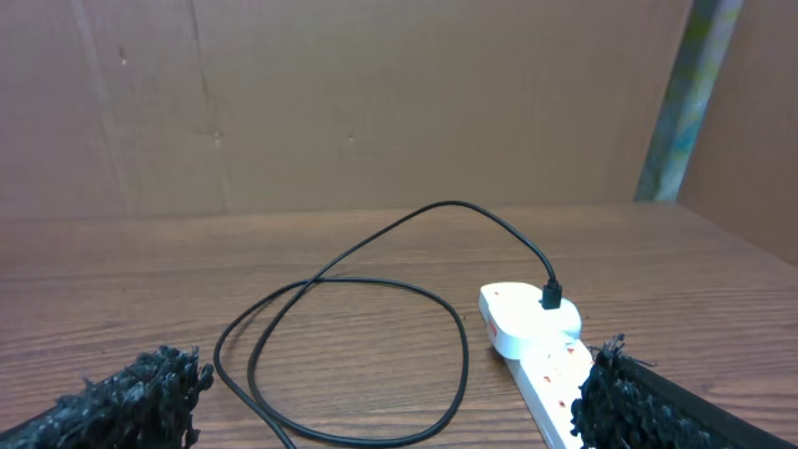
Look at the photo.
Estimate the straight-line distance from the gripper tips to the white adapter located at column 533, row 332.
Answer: 9.5in.
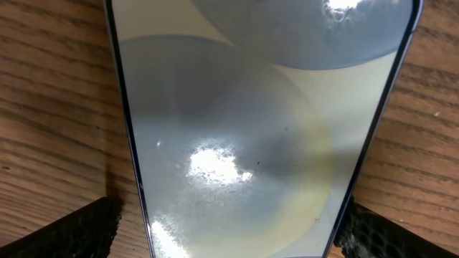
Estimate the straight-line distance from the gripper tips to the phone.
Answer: 2.2in.
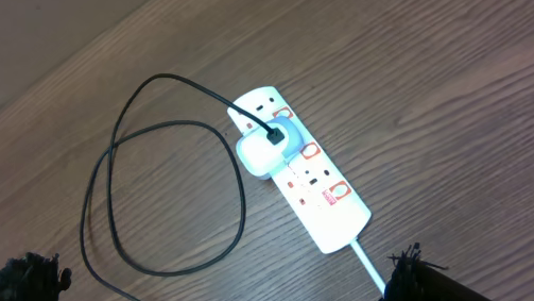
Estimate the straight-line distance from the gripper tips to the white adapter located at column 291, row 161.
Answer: 11.8in.
